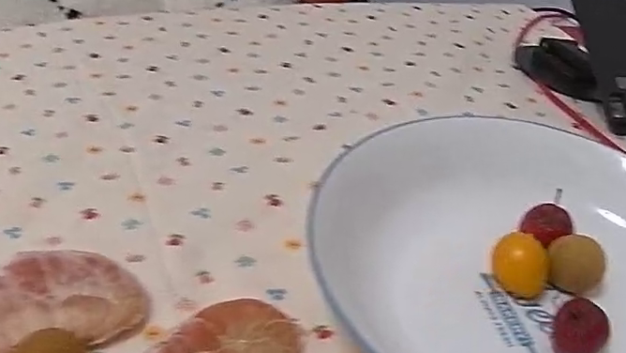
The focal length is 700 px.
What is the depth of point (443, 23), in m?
0.559
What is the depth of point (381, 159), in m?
0.313
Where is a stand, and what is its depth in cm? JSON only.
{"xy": [619, 56], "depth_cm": 47.1}
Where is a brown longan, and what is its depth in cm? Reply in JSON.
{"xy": [575, 262], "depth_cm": 29.4}
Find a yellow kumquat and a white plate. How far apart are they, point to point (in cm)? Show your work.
Yellow kumquat: pixel (521, 262), depth ≈ 29.0 cm
White plate: pixel (420, 214), depth ≈ 31.9 cm
Offset across the image ≈ 4.6 cm
Depth offset = 31.9 - 29.0 = 2.9 cm
Total distance = sqrt(offset across the image^2 + depth offset^2) = sqrt(4.6^2 + 2.9^2) = 5.4 cm
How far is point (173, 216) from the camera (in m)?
0.307
